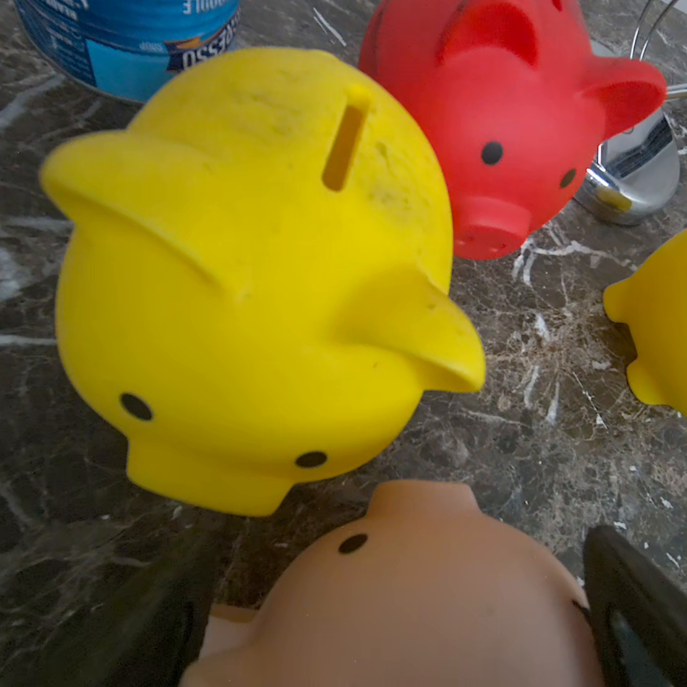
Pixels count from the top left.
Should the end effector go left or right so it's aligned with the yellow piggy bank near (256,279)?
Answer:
left
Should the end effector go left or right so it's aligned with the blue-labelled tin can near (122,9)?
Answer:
left
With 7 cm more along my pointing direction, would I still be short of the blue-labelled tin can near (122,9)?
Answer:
yes
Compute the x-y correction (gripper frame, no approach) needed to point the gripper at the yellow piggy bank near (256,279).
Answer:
left by 1.0 in, then up by 2.3 in
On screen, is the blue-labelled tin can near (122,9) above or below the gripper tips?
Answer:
above
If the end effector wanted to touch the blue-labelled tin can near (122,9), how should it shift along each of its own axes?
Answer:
left by 3.7 in, then up by 4.4 in, then forward by 4.3 in
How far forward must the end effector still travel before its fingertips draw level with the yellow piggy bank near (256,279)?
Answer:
approx. 0.3 in
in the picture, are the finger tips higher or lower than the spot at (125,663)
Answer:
higher
